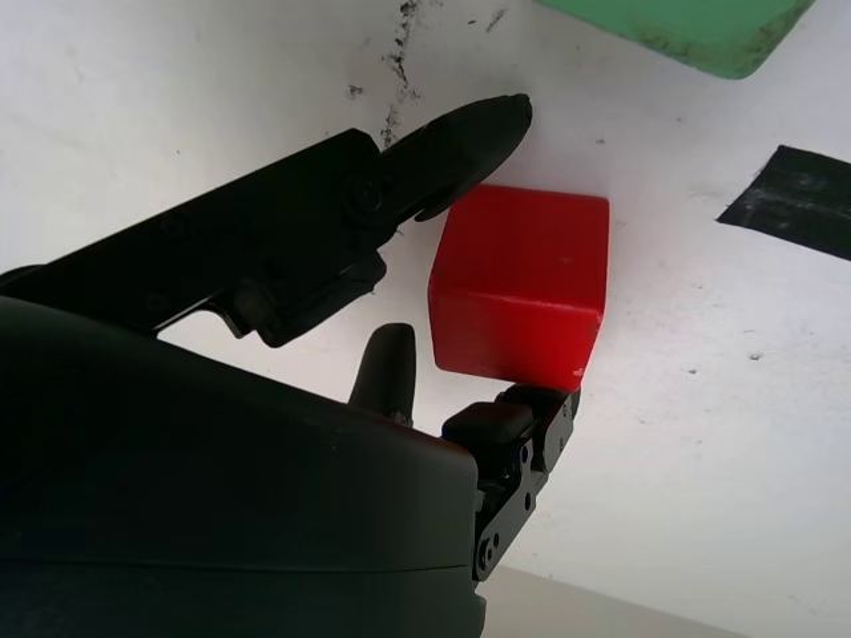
Turn this picture upside down. Is the green block at pixel <725, 39> then on the left or right of the red block at pixel <519, 271>?
Answer: Left
Scanning the image like a line of Arabic text, which would you come to first, the red block at pixel <519, 271> or the green block at pixel <725, 39>?
Answer: The green block
With depth measured from the camera, does `depth(the red block at pixel <519, 271>) < depth(the green block at pixel <725, 39>)` hold?
Answer: No
If y coordinates were measured upward from the bottom edge of the photo, which of the green block at pixel <725, 39> or the red block at pixel <519, 271> would have the smaller y?
Answer: The red block
